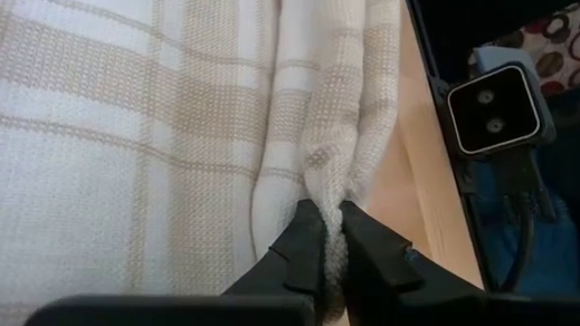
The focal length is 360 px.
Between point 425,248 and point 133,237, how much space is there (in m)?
0.142

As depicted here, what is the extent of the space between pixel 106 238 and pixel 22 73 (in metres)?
0.048

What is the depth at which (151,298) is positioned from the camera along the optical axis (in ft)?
0.117

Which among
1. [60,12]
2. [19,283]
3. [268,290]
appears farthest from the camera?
[60,12]

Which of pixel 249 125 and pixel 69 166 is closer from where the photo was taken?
pixel 69 166

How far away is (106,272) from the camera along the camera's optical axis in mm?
93

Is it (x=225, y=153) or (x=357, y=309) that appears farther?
(x=225, y=153)

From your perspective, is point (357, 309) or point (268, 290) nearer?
point (268, 290)

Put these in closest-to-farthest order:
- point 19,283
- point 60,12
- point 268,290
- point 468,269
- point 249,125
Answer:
1. point 268,290
2. point 19,283
3. point 60,12
4. point 249,125
5. point 468,269

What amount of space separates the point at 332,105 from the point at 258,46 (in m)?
0.048

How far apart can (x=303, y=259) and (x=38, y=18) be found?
9.8 centimetres

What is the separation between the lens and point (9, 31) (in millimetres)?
94

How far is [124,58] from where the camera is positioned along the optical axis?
11.1 cm

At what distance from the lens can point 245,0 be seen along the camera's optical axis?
0.489ft

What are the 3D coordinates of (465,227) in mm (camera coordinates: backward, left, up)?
(-214, -105, -38)

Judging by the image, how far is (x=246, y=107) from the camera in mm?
133

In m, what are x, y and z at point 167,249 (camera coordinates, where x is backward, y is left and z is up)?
(-0.104, 0.035, -0.025)

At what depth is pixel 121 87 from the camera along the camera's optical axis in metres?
0.108

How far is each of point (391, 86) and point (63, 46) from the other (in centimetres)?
10.6

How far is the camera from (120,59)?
110 millimetres

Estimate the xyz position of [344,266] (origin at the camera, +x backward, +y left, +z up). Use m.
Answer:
(-0.089, -0.013, -0.025)

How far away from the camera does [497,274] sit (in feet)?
0.683

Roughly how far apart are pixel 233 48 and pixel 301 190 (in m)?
0.063
